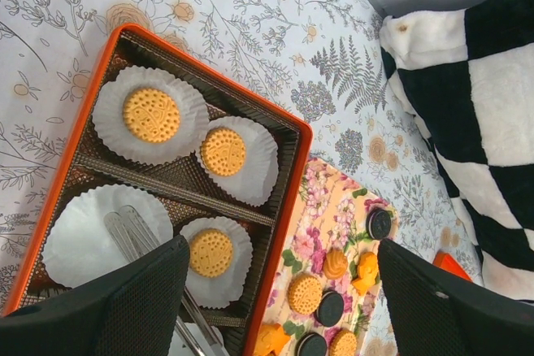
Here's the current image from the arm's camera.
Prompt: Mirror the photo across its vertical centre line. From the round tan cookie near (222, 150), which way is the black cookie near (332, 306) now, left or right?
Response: left

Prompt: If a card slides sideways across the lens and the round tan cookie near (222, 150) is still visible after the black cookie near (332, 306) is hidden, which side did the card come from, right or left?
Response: right

